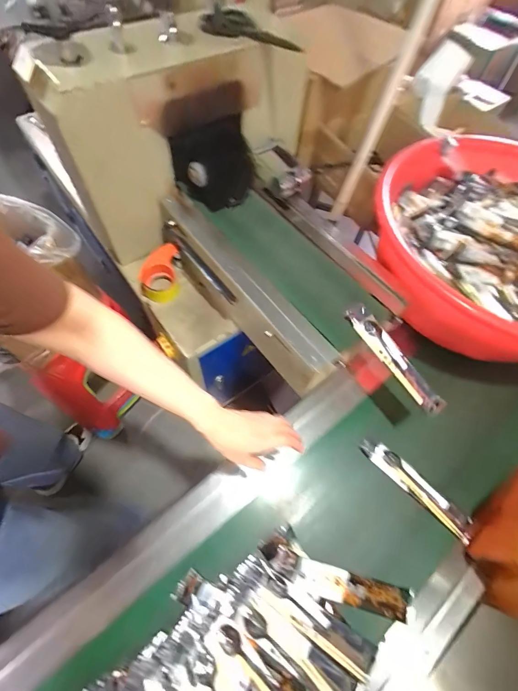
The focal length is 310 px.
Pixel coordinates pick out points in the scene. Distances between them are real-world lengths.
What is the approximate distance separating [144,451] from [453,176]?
139.6 cm

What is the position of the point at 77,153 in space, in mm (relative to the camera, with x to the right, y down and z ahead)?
(-341, -359, 590)

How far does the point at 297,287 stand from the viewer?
2.282ft

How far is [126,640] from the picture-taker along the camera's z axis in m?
0.504

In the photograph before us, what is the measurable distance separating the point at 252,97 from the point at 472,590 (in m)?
1.120

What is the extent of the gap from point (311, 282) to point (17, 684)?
0.824 m

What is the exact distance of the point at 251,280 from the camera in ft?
2.155

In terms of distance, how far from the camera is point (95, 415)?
1061 millimetres

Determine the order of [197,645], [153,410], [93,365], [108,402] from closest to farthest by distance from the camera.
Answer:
[93,365], [197,645], [108,402], [153,410]

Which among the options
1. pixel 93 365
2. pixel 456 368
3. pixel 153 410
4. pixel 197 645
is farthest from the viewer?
pixel 153 410

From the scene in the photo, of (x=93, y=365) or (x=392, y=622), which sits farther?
(x=392, y=622)

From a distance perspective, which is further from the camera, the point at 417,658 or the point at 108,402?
the point at 108,402

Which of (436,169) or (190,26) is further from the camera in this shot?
(436,169)

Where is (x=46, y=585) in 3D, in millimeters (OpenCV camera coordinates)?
(-355, 403, 527)

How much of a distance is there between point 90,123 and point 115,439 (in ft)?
3.558

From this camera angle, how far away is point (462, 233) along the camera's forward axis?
798 mm

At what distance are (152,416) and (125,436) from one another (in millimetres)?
130

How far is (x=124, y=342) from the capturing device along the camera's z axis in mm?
386

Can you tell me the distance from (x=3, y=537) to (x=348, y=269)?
0.815 metres

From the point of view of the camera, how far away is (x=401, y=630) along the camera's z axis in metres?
0.528

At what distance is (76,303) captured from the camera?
1.177 feet

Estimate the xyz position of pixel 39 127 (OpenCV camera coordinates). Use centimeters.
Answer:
(-77.1, -76.5, 110.6)

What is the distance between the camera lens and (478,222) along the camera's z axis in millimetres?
765
